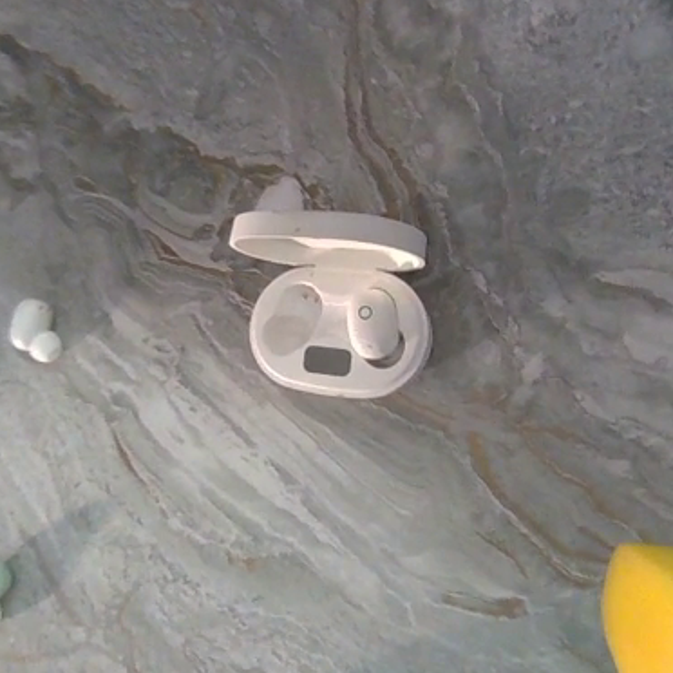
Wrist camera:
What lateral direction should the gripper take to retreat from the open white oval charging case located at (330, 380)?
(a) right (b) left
b
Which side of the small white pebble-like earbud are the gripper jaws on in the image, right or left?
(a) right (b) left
a
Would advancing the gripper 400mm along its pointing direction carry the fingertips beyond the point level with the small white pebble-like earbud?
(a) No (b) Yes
b
